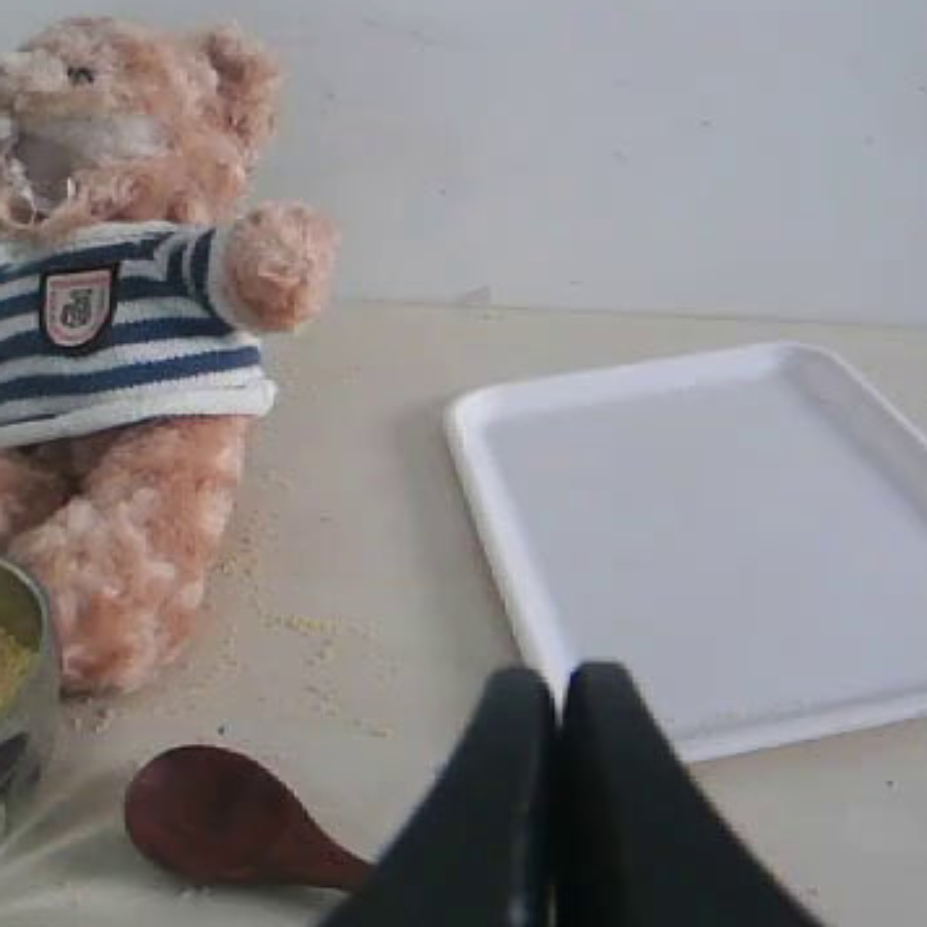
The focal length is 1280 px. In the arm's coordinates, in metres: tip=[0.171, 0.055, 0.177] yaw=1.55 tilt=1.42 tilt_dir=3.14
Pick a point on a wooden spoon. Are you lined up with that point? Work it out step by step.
Wooden spoon: pixel (220, 816)
Spot straight below the gripper: below the image
Gap right in the image ≈ -0.110 m
Gap up in the image ≈ 0.182 m
Image right, in the arm's axes = (cos(yaw), sin(yaw)) = (cos(1.55), sin(1.55)) = (0.021, 1.000)
Image up, in the arm's axes = (-sin(yaw), cos(yaw)) = (-1.000, 0.021)
Move = gap right × image right + gap up × image up = -0.110 × (0.021, 1.000) + 0.182 × (-1.000, 0.021) = (-0.184, -0.106) m
New position = tip + move = (0.171, 0.055) + (-0.184, -0.106) = (-0.013, -0.051) m
Length of the move = √((-0.184)² + (-0.106)²) = 0.212 m
Lined up (within 0.02 m)? 0.212 ≥ 0.02, so no
